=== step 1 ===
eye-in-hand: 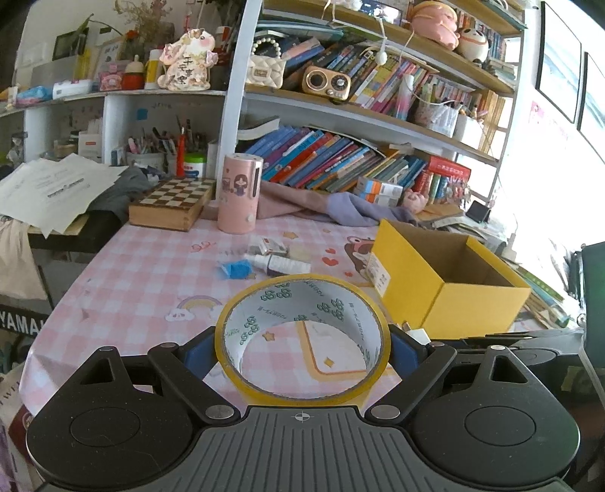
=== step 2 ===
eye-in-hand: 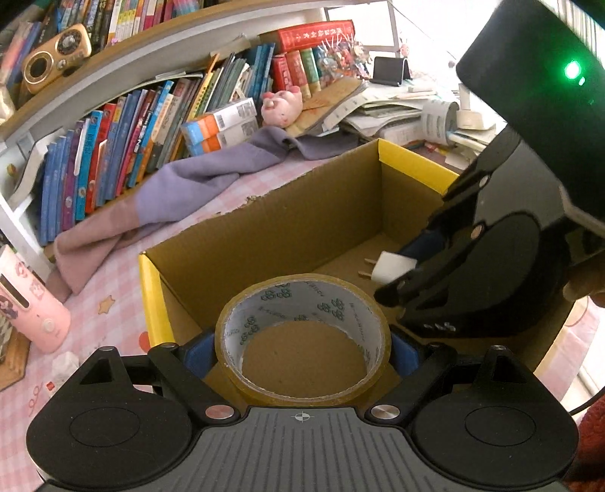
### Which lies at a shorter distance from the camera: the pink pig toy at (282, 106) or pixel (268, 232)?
Pixel (268, 232).

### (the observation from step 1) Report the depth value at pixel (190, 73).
57.5 cm.

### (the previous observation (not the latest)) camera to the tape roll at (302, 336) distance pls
37.4 cm.

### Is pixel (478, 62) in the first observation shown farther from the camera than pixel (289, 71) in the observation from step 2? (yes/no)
Yes.

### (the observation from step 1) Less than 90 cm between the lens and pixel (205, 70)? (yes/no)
Yes.

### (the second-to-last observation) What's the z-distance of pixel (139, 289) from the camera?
38.0 cm.

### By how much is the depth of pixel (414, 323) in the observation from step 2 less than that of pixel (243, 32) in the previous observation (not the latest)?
42.1 cm.

